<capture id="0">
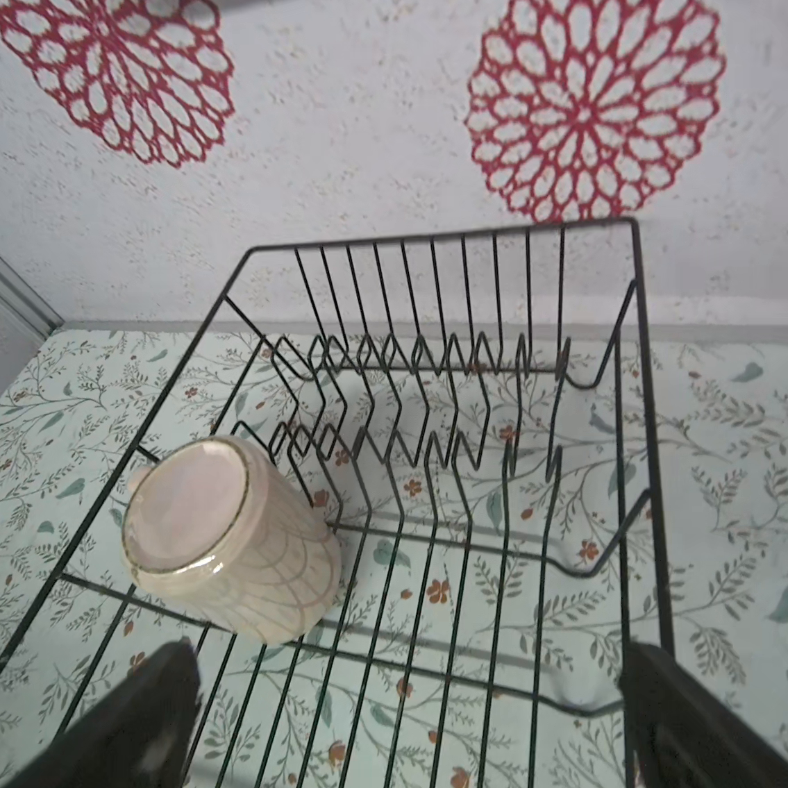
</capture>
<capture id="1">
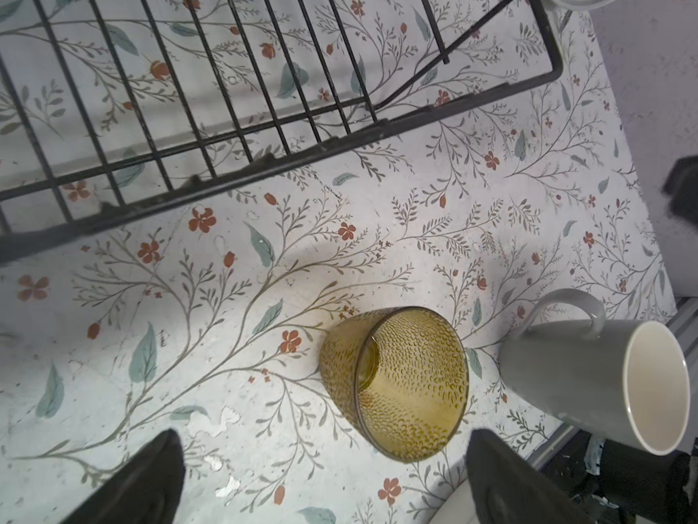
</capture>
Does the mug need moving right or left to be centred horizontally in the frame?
Left

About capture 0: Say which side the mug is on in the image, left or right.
Left

